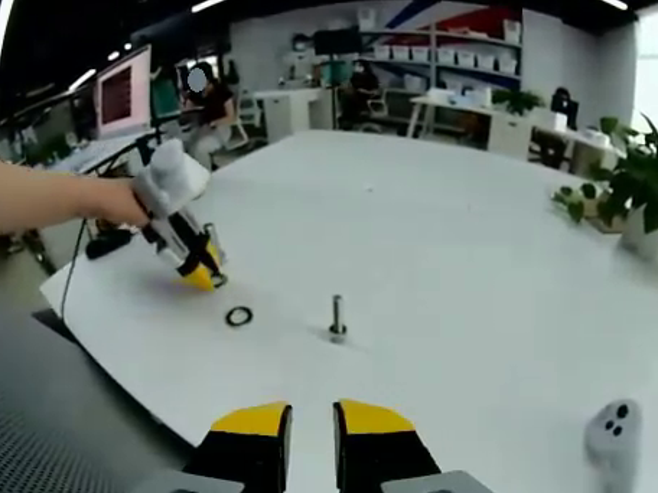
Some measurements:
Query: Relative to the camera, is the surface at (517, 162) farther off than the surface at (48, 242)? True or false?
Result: false
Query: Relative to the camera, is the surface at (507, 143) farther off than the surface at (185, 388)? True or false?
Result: true
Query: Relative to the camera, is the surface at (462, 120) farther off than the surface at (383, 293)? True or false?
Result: true
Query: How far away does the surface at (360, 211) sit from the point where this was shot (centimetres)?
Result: around 59.3 centimeters
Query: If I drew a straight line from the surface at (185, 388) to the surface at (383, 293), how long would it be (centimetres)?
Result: around 26.6 centimeters
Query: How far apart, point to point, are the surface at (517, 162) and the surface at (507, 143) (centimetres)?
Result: around 186.5 centimeters
